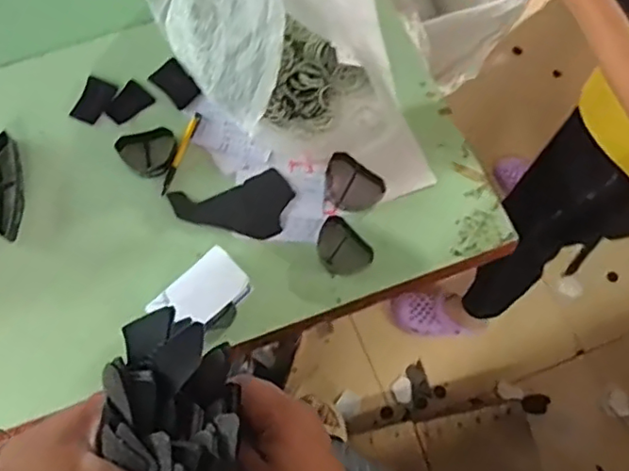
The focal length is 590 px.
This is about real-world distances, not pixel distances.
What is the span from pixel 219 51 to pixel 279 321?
0.387 m

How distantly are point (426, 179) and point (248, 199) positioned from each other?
0.256 meters

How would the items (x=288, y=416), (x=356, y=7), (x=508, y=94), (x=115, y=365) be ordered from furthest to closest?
(x=508, y=94) > (x=356, y=7) > (x=288, y=416) > (x=115, y=365)

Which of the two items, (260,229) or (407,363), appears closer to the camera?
(260,229)

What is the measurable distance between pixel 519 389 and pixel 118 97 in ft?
3.921

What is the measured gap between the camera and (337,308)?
810mm

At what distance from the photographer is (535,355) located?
1.554 meters

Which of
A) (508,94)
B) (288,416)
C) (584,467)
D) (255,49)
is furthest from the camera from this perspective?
(508,94)

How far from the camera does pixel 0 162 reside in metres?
0.810

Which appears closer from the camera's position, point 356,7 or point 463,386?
point 356,7

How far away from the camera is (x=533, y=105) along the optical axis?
1821 millimetres

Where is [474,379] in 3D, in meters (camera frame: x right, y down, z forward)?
(0.390, 0.348, 1.545)

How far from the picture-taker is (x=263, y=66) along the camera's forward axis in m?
0.764

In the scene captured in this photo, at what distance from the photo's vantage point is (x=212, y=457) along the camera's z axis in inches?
13.81

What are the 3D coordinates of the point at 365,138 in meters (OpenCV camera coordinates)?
(0.071, -0.141, 0.837)

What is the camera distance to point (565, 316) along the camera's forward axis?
158.8 centimetres

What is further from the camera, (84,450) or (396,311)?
(396,311)

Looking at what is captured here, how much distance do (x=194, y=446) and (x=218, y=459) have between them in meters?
0.017

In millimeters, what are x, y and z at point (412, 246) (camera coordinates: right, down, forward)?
(133, 12, 835)

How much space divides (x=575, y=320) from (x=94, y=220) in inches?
49.84

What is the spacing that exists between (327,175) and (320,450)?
49.2cm

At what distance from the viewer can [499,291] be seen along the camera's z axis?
4.302 feet

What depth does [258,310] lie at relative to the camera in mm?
804
